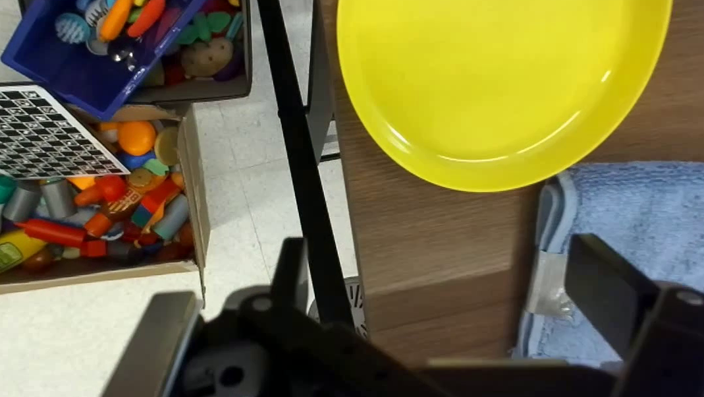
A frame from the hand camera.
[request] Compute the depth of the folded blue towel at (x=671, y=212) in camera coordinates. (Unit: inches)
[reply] 11.7 in
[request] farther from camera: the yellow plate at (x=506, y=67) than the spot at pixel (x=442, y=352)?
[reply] No
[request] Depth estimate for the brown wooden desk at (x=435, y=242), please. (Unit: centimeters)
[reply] 30.4 cm
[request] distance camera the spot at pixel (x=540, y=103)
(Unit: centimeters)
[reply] 27.6 cm
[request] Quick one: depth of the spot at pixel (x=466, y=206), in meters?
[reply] 0.298 m
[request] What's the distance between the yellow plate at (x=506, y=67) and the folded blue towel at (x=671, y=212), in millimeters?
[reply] 142 mm
